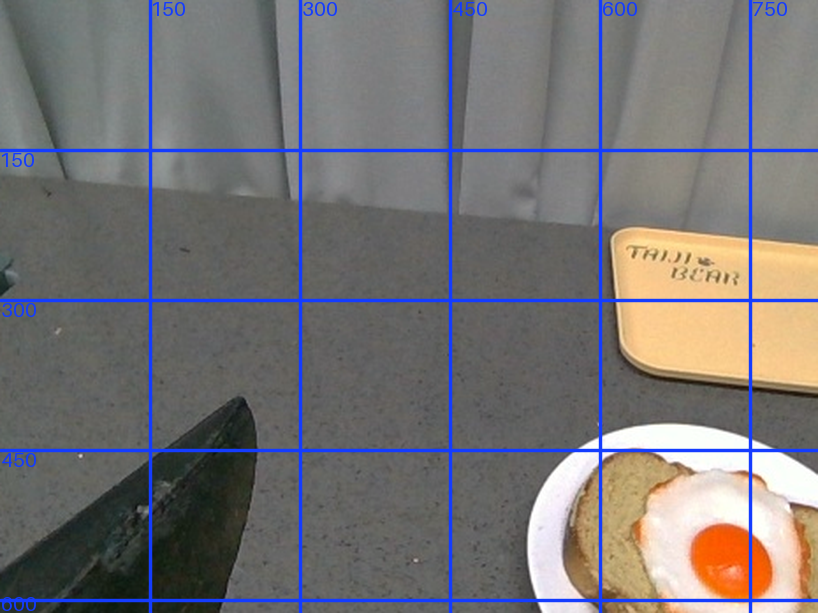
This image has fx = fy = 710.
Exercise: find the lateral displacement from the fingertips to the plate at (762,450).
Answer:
18 centimeters to the right
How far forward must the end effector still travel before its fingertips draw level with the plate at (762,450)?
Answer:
approximately 27 centimeters
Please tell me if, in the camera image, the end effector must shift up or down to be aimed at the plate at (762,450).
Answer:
down
